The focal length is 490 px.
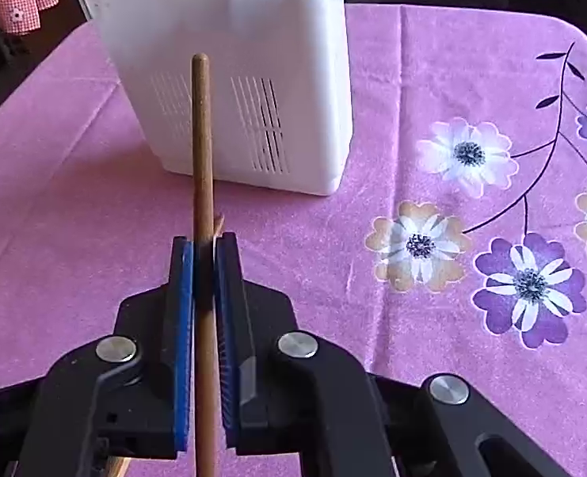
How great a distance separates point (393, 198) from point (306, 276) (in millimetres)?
77

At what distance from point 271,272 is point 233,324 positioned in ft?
0.649

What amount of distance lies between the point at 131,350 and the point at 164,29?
204 millimetres

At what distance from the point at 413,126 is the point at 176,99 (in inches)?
6.85

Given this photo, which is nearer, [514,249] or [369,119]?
[514,249]

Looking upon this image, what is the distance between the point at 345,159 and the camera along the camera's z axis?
323mm

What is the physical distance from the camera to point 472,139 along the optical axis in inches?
12.96

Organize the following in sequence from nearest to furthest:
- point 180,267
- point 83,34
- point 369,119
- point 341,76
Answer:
point 180,267
point 341,76
point 369,119
point 83,34

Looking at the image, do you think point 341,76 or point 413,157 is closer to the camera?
point 341,76

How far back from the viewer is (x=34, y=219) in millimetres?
334

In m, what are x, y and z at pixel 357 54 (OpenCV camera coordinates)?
(0.061, -0.159, 0.410)

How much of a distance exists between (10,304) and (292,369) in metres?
0.281

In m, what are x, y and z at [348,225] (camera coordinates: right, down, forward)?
(0.034, -0.007, 0.303)

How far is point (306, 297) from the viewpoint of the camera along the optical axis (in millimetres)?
277

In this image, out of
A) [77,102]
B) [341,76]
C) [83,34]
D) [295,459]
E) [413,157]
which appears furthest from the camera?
[83,34]

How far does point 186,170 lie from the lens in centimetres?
33.9

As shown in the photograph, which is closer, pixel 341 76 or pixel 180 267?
pixel 180 267

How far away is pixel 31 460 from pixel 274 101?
0.754ft

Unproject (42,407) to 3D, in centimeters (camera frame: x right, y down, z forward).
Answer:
(-3.6, 2.7, 6.4)

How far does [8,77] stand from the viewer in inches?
72.44

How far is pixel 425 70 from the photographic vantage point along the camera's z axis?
38.3 centimetres

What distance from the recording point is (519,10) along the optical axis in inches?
54.13

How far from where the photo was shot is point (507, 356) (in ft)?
0.784
